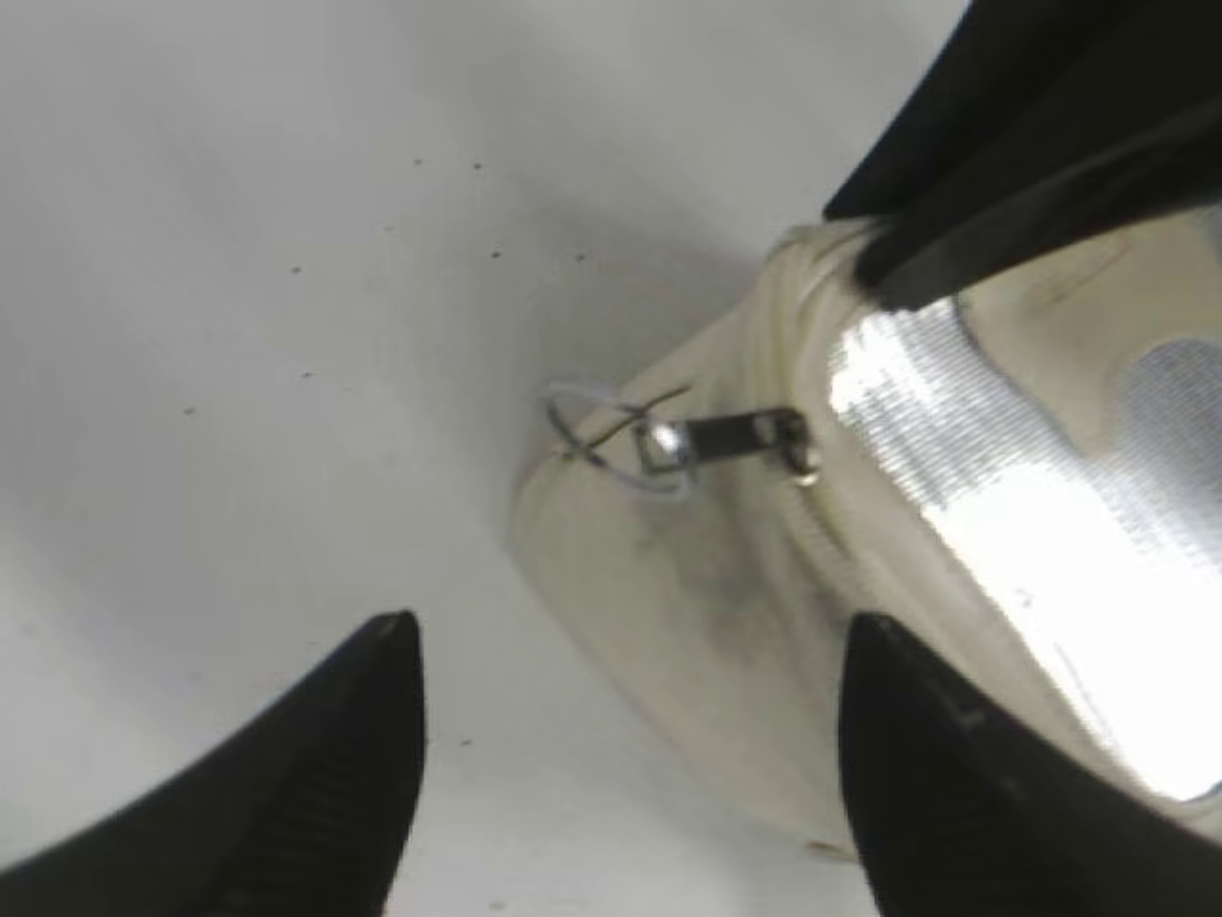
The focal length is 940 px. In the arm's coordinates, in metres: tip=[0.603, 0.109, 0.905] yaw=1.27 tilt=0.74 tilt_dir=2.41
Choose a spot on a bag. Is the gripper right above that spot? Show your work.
Bag: pixel (766, 631)
Going straight down, the gripper lands at: (421, 705)
Gap right in the image ≈ 0.053 m
Gap up in the image ≈ 0.015 m
Image right, in the arm's axes = (cos(yaw), sin(yaw)) = (cos(1.27), sin(1.27)) = (0.296, 0.955)
Image up, in the arm's axes = (-sin(yaw), cos(yaw)) = (-0.955, 0.296)
Move = gap right * image right + gap up * image up = 0.053 * (0.296, 0.955) + 0.015 * (-0.955, 0.296) = (0.001, 0.055) m
Target = tip + move = (0.603, 0.109) + (0.001, 0.055) = (0.604, 0.164) m
Distance to move = sqrt(0.001^2 + 0.055^2) = 0.055 m
Lined up (within 0.02 m)? 0.055 >= 0.02, so no
